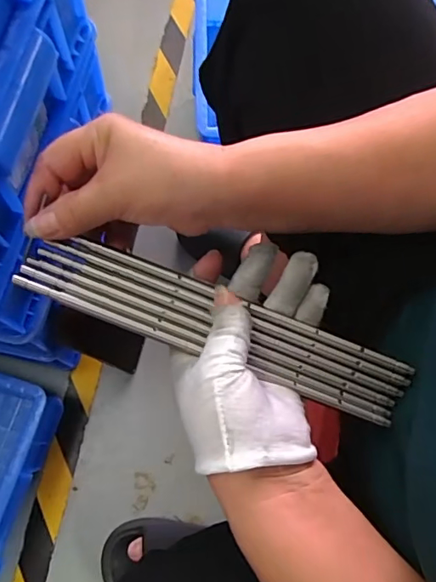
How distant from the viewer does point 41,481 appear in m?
0.647

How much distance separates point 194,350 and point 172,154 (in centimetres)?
11.7

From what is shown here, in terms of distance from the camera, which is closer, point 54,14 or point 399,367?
point 399,367

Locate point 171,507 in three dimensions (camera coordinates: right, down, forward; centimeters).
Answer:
(-6.1, 28.3, 64.4)

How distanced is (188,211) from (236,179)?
3.3 centimetres

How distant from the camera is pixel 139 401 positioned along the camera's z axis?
686 millimetres

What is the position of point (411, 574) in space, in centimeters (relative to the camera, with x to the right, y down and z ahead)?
(10.4, 15.2, 26.7)

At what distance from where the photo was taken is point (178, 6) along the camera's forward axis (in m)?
0.898

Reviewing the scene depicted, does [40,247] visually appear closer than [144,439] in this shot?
Yes

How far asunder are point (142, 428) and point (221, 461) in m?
0.438

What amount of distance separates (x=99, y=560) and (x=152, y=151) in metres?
0.537

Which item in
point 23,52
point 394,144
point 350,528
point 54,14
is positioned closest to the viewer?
point 350,528

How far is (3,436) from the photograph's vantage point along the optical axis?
2.105 ft

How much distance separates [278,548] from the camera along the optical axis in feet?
0.837

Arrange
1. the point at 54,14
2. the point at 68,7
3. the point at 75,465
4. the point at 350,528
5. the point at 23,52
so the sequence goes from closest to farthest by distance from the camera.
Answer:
the point at 350,528
the point at 23,52
the point at 54,14
the point at 68,7
the point at 75,465

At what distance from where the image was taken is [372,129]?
307mm

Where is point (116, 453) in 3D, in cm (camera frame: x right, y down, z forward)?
(-13.6, 21.8, 65.9)

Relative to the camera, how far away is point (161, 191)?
0.281m

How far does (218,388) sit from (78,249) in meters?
0.125

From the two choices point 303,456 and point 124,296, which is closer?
point 303,456

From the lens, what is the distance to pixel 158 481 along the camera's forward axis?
654 millimetres

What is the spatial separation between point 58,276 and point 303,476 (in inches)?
7.25

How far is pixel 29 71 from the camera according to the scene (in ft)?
1.210
